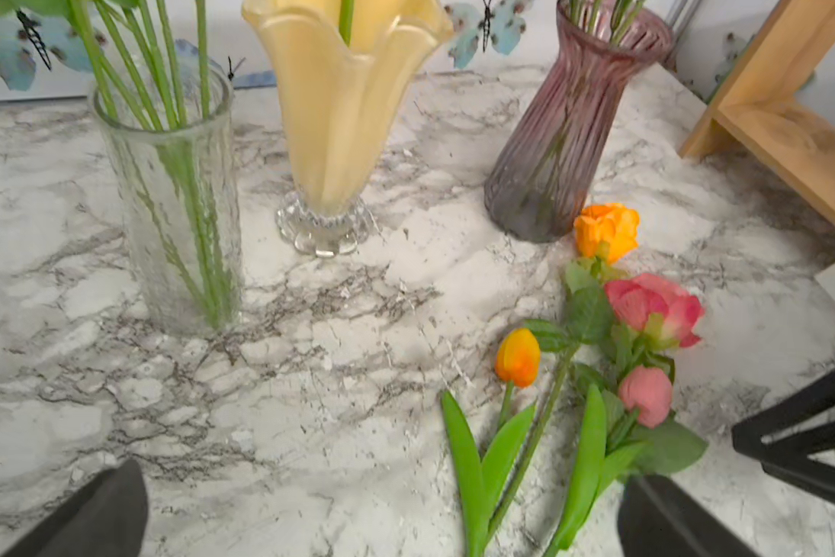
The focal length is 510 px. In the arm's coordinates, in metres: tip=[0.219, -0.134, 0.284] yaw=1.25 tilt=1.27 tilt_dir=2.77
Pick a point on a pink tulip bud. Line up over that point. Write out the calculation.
Pink tulip bud: pixel (647, 396)
Going straight down, the gripper lands: below the image
Gap right in the image ≈ 0.244 m
Gap up in the image ≈ 0.151 m
Image right, in the arm's axes = (cos(yaw), sin(yaw)) = (cos(1.25), sin(1.25)) = (0.315, 0.949)
Image up, in the arm's axes = (-sin(yaw), cos(yaw)) = (-0.949, 0.315)
Move = gap right × image right + gap up × image up = 0.244 × (0.315, 0.949) + 0.151 × (-0.949, 0.315) = (-0.066, 0.279) m
Goal = tip + move = (0.219, -0.134) + (-0.066, 0.279) = (0.153, 0.145) m
Distance to move = √((-0.066)² + 0.279²) = 0.287 m
Already lined up (within 0.02 m)? 0.287 ≥ 0.02, so no
